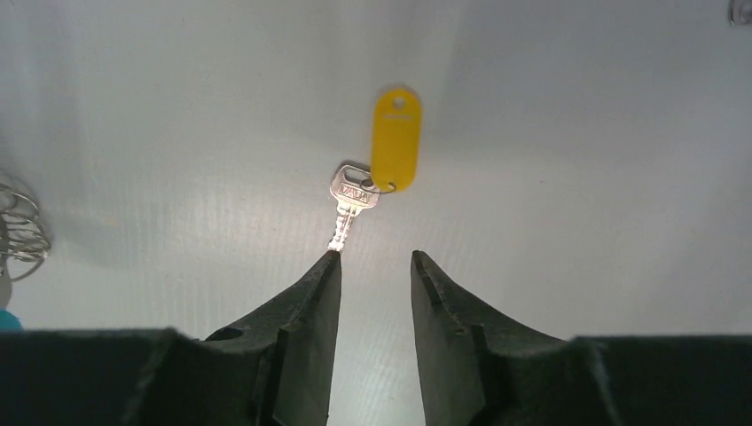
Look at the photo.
**Question:** sideways offset the small silvery key vs gripper
I need it in inches. Tell me briefly.
**Answer:** Looks like 0.5 inches left.

**Question:** Please find the distance between the yellow-orange tag and the gripper's fingertips. I need it in inches. Tell me briefly.
**Answer:** 2.5 inches in a straight line.

**Question:** find the forward offset of the small silvery key from the fingertips along the gripper's axis
I need it in inches. Answer in a sentence.
**Answer:** That'd be 2.0 inches.

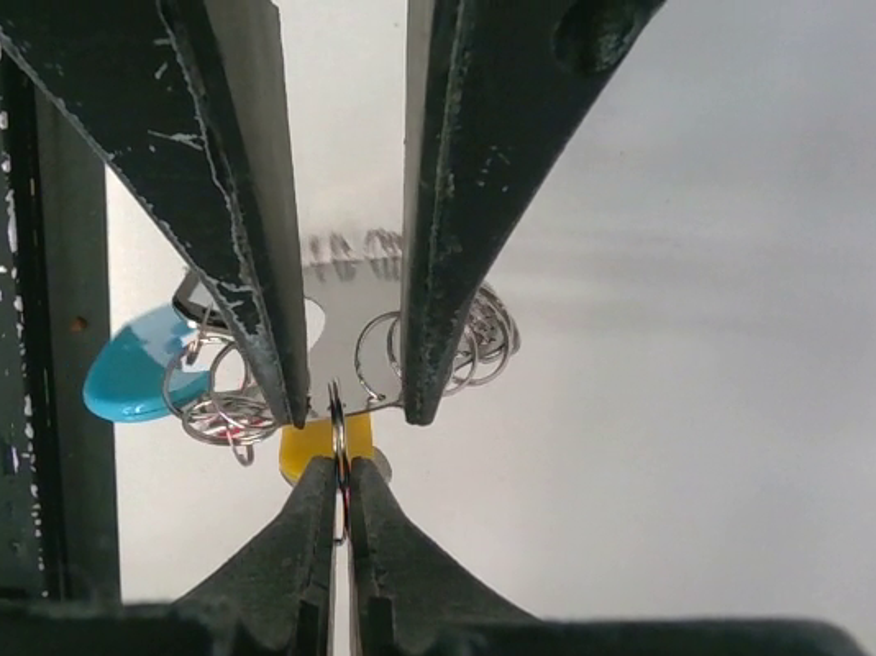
**Question:** sideways offset the blue key vs gripper
I need it in inches. Tell me briefly.
**Answer:** Looks like 2.3 inches left.

**Question:** find the forward offset of the blue key from the fingertips along the gripper's axis
I need it in inches. Answer in a sentence.
**Answer:** That'd be 1.5 inches.

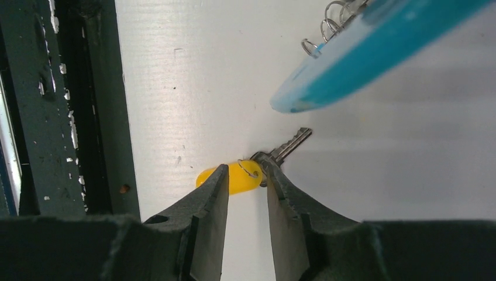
**Question:** find the forward offset of the yellow-orange key from the fingertips along the gripper's axis
I need it in inches. Answer in a sentence.
**Answer:** That'd be 0.3 inches.

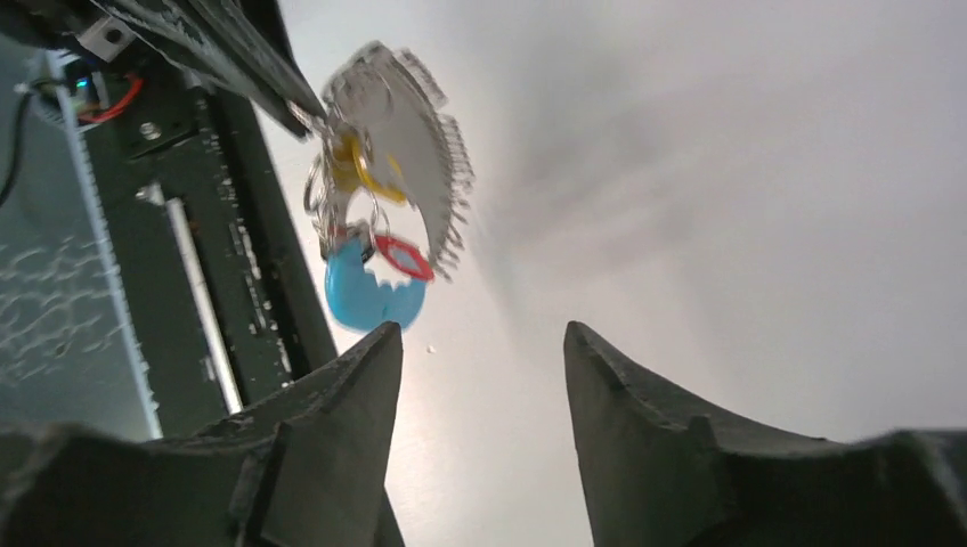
**Question:** find the forward offset of the red tag seen at (400,253) from the fingertips along the gripper's axis
I need it in inches. Answer in a sentence.
**Answer:** That'd be 2.2 inches.

